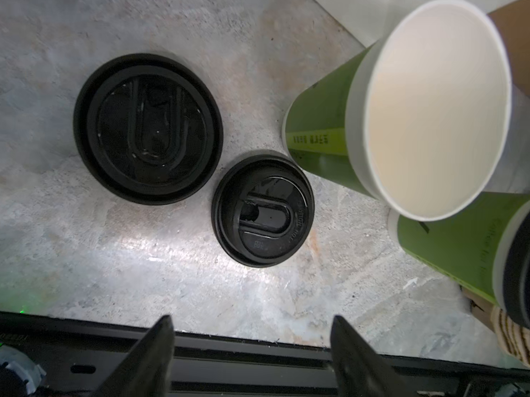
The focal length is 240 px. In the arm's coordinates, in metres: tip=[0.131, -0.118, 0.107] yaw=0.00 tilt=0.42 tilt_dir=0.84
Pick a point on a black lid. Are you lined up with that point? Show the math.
Black lid: pixel (147, 113)
Spot straight below the gripper: (211, 236)
Error right in the image ≈ -0.040 m
Error up in the image ≈ 0.085 m
Image right, in the arm's axes = (cos(yaw), sin(yaw)) = (cos(0.00), sin(0.00)) = (1.000, 0.000)
Image up, in the arm's axes = (-sin(yaw), cos(yaw)) = (0.000, 1.000)
Move = error right × image right + error up × image up = -0.040 × (1.000, 0.000) + 0.085 × (0.000, 1.000) = (-0.040, 0.085) m
Target = tip + move = (0.131, -0.118) + (-0.040, 0.085) = (0.091, -0.033) m
Length of the move = √((-0.040)² + 0.085²) = 0.094 m
Lined up (within 0.02 m)? 0.094 ≥ 0.02, so no
